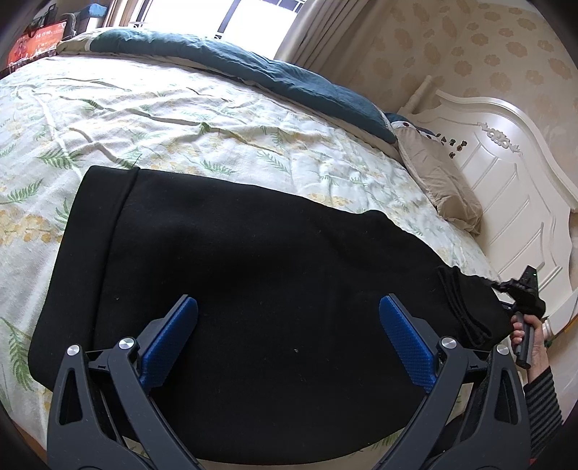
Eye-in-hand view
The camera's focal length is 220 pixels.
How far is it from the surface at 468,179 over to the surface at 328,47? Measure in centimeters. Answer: Roughly 120 cm in a straight line.
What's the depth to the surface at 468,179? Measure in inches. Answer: The depth is 30 in.
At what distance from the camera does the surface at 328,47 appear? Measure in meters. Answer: Looks like 1.09 m.
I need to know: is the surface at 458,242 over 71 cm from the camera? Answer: nope
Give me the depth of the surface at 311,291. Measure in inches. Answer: It's roughly 6 in from the lens.
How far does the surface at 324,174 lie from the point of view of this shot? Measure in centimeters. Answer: The camera is 34 cm from the surface at 324,174.
